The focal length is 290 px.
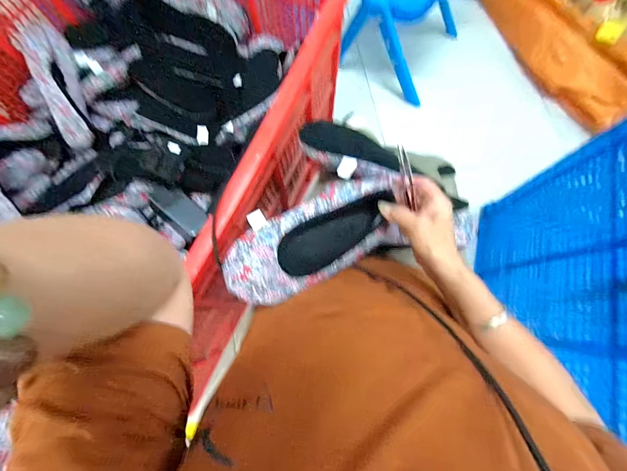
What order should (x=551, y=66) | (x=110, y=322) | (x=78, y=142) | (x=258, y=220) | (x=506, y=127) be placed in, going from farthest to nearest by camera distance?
(x=506, y=127) → (x=551, y=66) → (x=78, y=142) → (x=258, y=220) → (x=110, y=322)

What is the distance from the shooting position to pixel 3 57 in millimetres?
625

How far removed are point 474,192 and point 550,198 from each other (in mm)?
722

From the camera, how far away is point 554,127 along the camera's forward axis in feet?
3.643

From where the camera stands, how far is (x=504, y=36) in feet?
3.840

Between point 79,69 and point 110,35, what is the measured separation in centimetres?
13.6

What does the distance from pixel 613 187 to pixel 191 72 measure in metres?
0.931

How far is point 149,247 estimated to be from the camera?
180 millimetres

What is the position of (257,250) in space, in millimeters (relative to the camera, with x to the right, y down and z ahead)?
(-73, 19, 379)

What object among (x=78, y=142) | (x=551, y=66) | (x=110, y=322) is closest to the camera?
(x=110, y=322)

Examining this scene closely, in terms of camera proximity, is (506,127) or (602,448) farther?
(506,127)

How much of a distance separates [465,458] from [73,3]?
1.076 m

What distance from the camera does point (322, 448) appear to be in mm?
181

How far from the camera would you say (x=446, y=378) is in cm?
22.1

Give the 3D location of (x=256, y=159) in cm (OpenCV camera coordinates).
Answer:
(-8.4, -11.2, 42.8)

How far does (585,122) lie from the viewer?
3.380 feet

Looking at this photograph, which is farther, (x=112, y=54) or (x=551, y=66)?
(x=551, y=66)

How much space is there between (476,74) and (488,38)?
130mm

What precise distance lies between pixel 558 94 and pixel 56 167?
1.626m

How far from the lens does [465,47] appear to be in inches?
48.31

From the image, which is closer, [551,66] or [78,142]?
[78,142]

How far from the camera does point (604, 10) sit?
980 millimetres

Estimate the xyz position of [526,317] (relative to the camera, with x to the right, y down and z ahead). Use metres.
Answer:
(0.483, 0.185, 0.659)
